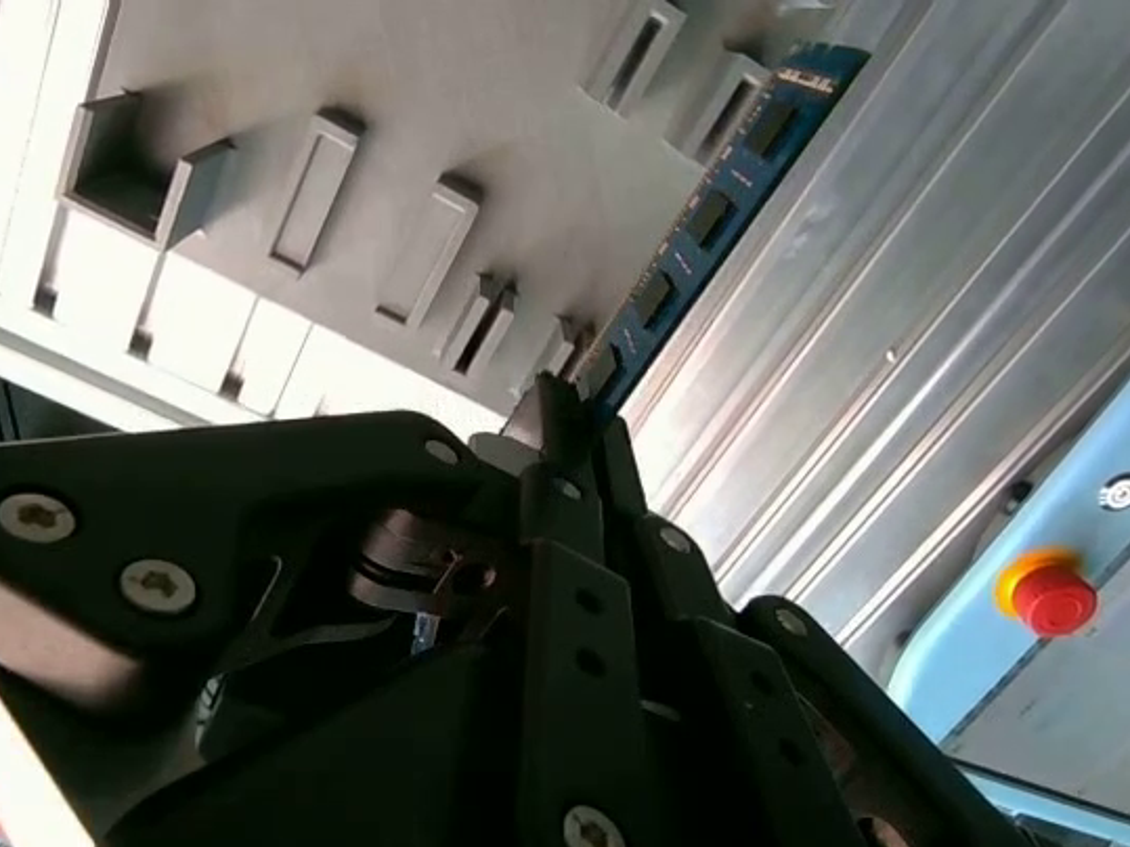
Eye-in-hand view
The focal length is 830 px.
<question>Width across the red button located at column 1051, row 598, please. [mm] No need to be exact. Answer in a sentence.</question>
<answer>My estimate is 30 mm.</answer>
